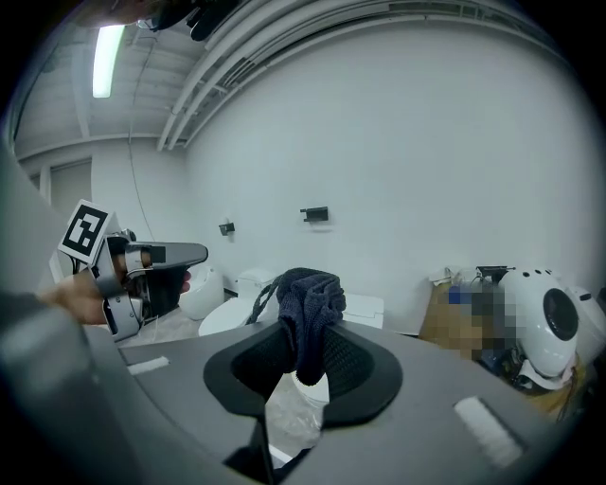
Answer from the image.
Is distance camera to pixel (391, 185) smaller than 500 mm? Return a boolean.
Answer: false
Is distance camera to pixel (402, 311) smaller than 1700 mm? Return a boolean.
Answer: true
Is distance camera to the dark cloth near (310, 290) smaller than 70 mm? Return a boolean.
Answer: false
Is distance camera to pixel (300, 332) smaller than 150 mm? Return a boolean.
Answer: true
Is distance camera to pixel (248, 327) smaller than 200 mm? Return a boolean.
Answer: true
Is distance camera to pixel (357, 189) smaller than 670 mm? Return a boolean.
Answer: false
